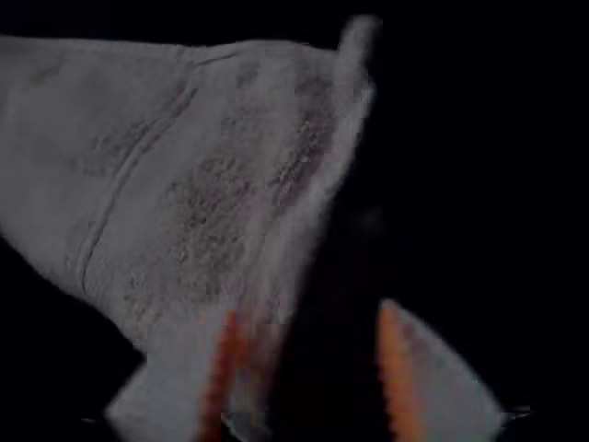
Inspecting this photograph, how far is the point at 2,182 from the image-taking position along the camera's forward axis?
196 millimetres

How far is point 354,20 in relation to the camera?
0.542 ft

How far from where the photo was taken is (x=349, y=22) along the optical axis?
0.545 ft

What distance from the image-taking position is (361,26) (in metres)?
0.163
